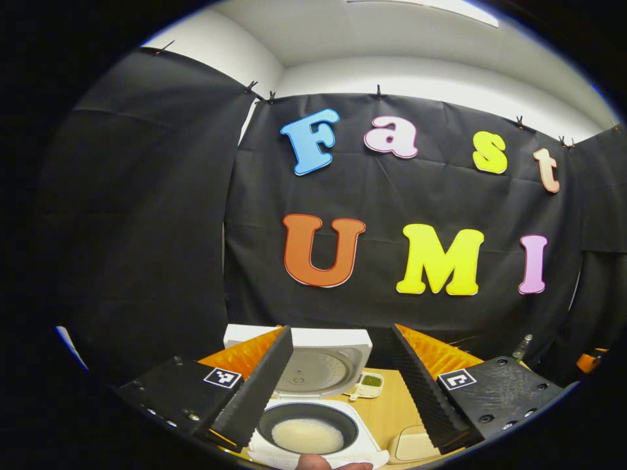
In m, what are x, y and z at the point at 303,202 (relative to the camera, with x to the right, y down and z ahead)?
(-0.040, -0.138, 0.778)

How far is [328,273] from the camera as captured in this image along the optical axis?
28.84 inches

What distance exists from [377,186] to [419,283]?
429mm

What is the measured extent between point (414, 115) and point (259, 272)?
3.153 feet

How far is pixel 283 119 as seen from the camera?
2.667ft

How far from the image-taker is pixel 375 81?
724 mm

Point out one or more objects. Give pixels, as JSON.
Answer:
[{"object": "white rice cooker", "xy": [323, 418]}]

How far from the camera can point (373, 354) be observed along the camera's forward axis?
25.80 inches

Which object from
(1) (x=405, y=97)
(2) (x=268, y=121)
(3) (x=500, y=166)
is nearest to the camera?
(3) (x=500, y=166)

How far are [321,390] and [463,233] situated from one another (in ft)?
2.308

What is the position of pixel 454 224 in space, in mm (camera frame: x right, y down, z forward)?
(496, -44, 617)

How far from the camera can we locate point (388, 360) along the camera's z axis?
638 mm

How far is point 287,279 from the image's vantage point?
0.766m

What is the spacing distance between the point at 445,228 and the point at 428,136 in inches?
16.61

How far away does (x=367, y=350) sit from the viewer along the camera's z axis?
0.254 m

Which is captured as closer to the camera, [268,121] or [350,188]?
[350,188]

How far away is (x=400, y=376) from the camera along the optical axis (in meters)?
0.508

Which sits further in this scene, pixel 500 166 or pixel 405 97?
pixel 405 97
